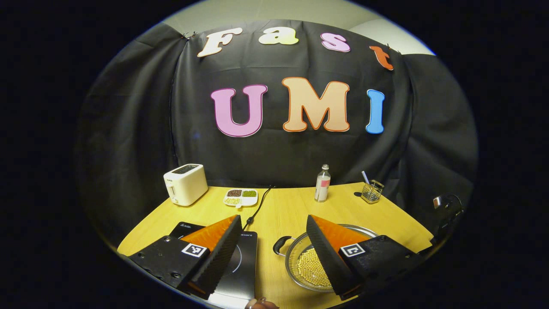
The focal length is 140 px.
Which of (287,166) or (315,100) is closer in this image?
(315,100)

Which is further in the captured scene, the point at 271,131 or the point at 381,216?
the point at 271,131

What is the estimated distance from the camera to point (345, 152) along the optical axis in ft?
2.194

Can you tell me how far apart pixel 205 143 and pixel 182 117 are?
0.260m

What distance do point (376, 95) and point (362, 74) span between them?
6.47 inches

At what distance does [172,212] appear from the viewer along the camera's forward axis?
1.373ft

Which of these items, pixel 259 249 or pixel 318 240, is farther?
pixel 259 249

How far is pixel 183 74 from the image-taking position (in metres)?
0.583

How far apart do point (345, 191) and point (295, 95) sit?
60.5 cm

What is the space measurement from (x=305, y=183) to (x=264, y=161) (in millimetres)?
263

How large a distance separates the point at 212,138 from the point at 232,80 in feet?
1.226

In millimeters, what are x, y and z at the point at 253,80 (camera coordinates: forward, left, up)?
(591, 111, 451)

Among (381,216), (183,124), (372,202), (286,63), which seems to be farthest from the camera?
(183,124)

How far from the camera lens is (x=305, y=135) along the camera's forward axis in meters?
0.656

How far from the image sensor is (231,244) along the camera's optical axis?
0.098 m

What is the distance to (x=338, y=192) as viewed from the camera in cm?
62.1

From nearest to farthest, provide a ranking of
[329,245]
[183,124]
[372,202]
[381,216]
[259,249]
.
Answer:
[329,245], [259,249], [381,216], [372,202], [183,124]

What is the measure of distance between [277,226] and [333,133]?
545 mm

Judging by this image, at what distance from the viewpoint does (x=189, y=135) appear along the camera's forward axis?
0.694m

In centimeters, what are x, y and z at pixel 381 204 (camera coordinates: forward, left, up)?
(46.0, -49.0, -24.4)

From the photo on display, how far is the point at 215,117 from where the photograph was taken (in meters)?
0.657

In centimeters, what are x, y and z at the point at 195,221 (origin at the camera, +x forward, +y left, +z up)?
(39.8, 29.7, -26.9)

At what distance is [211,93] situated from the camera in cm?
62.1
